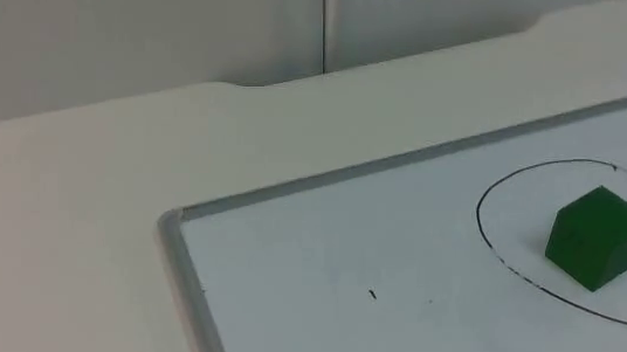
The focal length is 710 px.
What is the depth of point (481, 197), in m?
0.633
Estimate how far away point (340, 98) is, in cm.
75.4
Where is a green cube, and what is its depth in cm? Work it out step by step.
Pixel: (597, 236)
Opposite edges: (571, 275), (621, 199)
Size in the image = √((621 - 571)² + (275 - 199)²) = 91 px
Real size ≈ 6.8 cm
Depth = focal length · real size / size in the image = 710 · 6.8 / 91 = 53.1 cm
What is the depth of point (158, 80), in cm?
76.6
